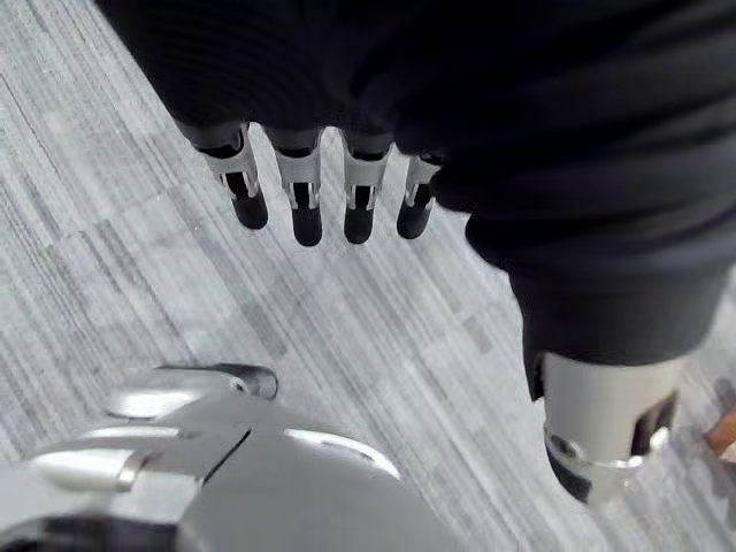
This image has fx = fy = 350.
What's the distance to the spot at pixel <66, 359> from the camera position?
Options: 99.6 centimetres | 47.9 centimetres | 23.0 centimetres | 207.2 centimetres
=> 47.9 centimetres
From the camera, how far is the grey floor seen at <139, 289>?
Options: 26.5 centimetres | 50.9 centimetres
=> 50.9 centimetres
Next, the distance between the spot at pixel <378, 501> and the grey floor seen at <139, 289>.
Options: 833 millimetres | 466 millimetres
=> 466 millimetres
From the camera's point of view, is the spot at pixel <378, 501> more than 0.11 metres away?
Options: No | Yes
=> Yes
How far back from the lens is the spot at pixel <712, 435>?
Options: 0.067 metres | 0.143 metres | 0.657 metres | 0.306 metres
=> 0.657 metres
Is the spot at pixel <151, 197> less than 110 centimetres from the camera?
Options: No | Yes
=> Yes
